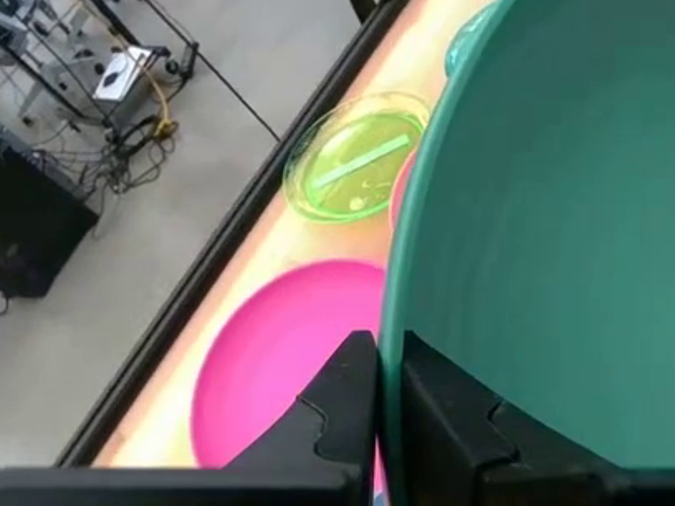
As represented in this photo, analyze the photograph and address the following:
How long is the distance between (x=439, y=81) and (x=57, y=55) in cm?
310.4

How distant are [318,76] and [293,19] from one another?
60.0 cm

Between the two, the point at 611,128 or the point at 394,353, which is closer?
the point at 394,353

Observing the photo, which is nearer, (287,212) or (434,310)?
(434,310)

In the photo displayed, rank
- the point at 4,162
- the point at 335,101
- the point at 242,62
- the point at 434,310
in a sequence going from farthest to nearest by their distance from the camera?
1. the point at 242,62
2. the point at 4,162
3. the point at 335,101
4. the point at 434,310

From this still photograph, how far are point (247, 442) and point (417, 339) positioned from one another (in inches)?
12.58

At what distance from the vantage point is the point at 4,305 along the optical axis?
2542 millimetres

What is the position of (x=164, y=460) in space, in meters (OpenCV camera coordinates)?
(-0.137, 0.164, 0.415)

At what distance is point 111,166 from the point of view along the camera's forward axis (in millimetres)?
2671

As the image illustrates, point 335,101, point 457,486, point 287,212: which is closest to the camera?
point 457,486

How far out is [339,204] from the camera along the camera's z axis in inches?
19.00

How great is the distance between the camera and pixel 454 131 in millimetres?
118

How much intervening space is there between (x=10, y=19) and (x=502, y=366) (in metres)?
3.235

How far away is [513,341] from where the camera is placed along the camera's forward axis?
0.424ft

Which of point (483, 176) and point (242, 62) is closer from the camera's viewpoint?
point (483, 176)

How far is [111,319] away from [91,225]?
2.109 feet

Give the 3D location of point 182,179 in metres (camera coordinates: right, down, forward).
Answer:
(-0.699, -0.330, 2.415)

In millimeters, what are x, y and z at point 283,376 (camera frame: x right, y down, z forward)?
(-41, 94, 404)

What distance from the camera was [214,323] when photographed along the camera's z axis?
475mm

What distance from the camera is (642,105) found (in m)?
0.139

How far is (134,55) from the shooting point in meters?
2.891

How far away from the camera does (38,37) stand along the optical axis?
2.872 m

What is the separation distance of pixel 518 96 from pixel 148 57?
310.7 cm
